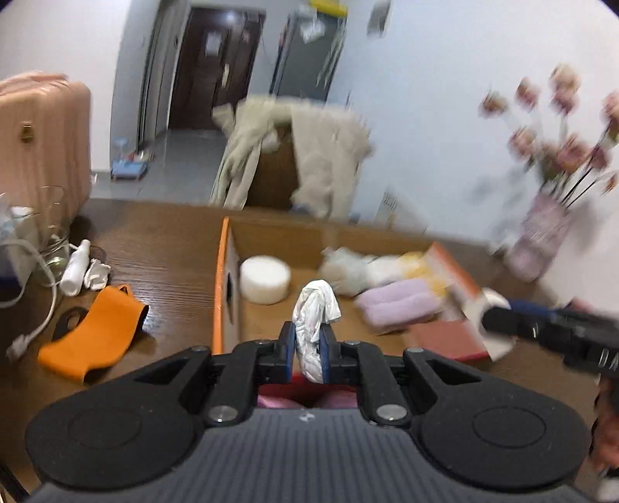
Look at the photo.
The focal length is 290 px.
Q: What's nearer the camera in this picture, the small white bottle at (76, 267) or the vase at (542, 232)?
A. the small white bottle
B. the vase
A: A
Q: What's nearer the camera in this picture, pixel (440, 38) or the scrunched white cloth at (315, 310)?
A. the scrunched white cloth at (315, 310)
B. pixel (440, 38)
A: A
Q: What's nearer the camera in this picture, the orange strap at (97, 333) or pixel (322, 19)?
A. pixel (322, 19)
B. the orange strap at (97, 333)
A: B
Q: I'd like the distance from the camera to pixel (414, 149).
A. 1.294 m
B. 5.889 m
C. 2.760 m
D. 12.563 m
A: A
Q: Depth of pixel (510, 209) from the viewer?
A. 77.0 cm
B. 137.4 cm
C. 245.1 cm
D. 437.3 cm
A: A
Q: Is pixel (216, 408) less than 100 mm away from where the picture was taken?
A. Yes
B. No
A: A
